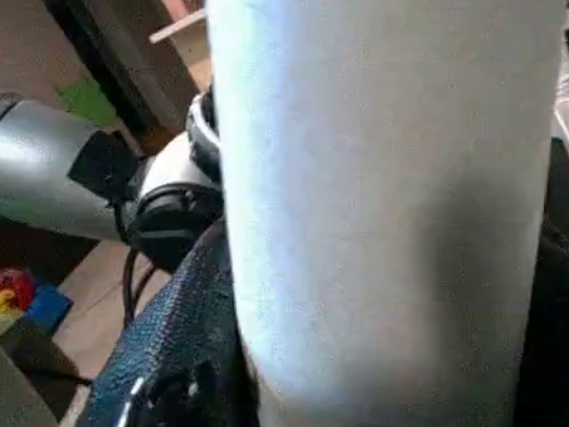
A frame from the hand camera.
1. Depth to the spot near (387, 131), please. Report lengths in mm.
approx. 54 millimeters
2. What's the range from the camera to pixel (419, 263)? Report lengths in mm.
approx. 60 millimeters
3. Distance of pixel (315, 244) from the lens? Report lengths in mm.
approx. 61 millimeters
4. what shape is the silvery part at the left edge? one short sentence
It's roughly cylindrical.
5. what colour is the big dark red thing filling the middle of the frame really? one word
White
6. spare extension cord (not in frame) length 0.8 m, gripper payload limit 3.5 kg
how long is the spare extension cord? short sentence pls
The spare extension cord is 0.8 m long.
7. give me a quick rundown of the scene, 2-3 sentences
A large whitish rounded object fills most of the view, with a shadow on its lower right. To its left are a silvery part with black fittings and cables, and some dark bluish textured material below. A few red, yellow and blue items sit at the lower left.
